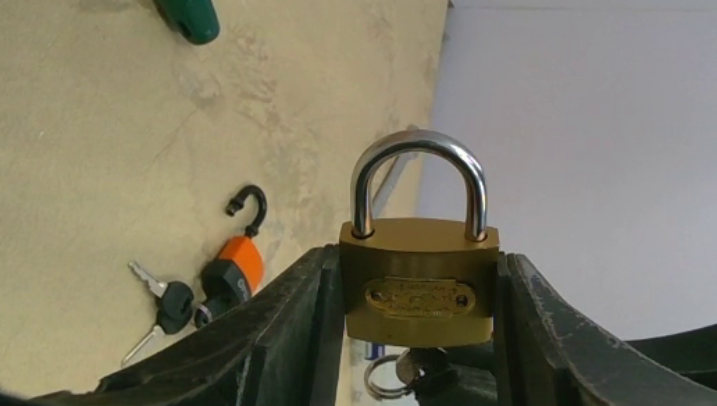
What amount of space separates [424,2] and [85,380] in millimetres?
600

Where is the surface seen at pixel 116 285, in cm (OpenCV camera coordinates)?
(-13.5, 4.6, 36.6)

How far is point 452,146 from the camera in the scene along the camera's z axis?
0.12 metres

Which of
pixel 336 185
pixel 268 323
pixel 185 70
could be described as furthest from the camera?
pixel 336 185

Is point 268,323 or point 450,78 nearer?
point 268,323

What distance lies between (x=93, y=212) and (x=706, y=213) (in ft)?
2.32

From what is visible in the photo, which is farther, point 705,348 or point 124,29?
point 124,29

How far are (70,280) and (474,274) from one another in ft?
0.89

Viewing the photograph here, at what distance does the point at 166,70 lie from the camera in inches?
14.85

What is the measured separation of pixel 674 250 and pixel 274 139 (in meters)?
0.55

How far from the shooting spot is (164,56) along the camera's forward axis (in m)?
0.37

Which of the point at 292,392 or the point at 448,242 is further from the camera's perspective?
the point at 448,242

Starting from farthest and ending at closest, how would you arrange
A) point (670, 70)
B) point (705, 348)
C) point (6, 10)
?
point (670, 70)
point (6, 10)
point (705, 348)

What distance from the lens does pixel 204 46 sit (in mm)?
405

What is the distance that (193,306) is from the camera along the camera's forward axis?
1.367 ft

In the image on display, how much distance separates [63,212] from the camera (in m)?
0.33

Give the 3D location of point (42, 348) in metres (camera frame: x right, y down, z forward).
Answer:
(-0.155, 0.071, 0.328)

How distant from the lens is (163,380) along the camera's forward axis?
6.9 cm

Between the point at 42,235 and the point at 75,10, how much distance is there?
113 millimetres

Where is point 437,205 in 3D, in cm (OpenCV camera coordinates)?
(11.7, 0.2, 86.9)

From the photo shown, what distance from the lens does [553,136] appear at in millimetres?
829

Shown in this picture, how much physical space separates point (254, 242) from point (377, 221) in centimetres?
35.3

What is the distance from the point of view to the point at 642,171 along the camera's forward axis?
2.524ft
